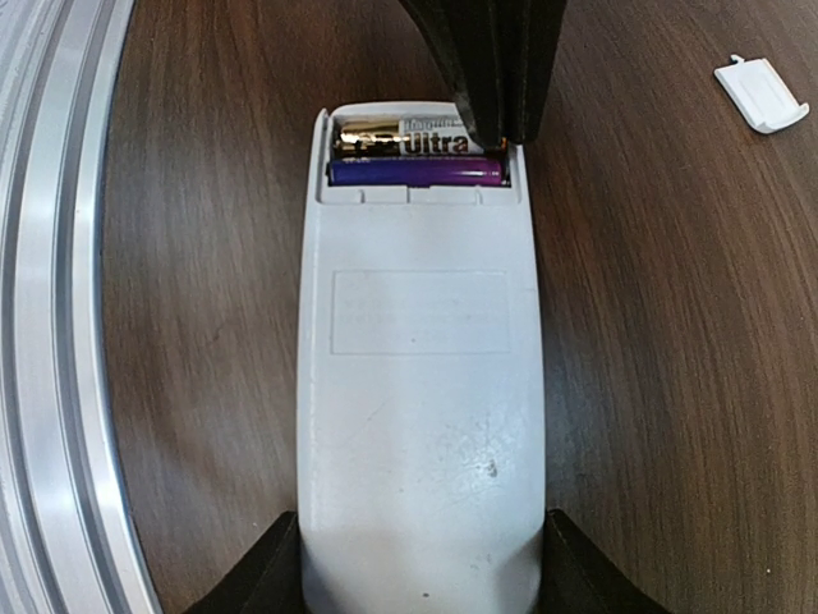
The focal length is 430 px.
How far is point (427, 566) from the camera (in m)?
0.078
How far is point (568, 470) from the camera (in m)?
0.104
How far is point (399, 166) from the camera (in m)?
0.100
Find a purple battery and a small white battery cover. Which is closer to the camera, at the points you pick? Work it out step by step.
Purple battery: pixel (353, 172), depth ≈ 9.9 cm
Small white battery cover: pixel (762, 96), depth ≈ 13.2 cm
Comparison: 9.9 < 13.2
Closer to the camera: purple battery
